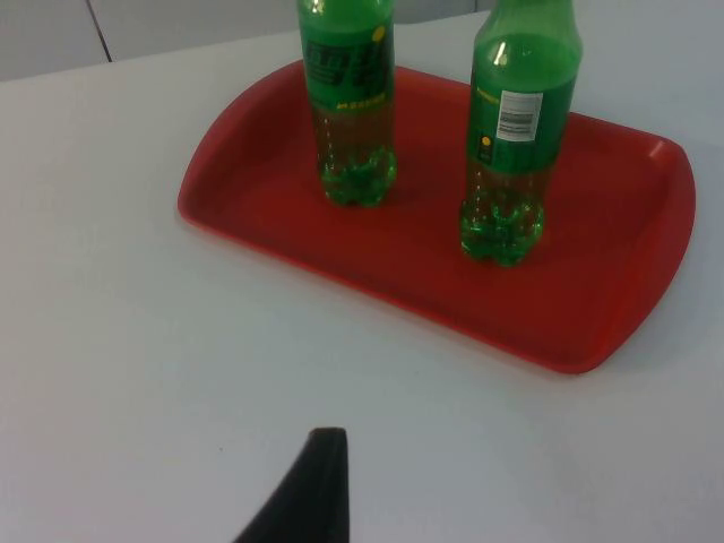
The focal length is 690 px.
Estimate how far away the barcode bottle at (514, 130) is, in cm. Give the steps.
Real size ≈ 5.7 cm
Opposite edges: (468, 126), (562, 135)
Size in pixels = sqrt((562 - 468)^2 + (135 - 126)^2) = 94 px
Distance = focal length * real size / size in pixels = 690 * 5.7 / 94 = 41.8 cm
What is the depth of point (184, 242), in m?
0.541
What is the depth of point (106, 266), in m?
0.529
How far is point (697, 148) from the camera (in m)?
0.589
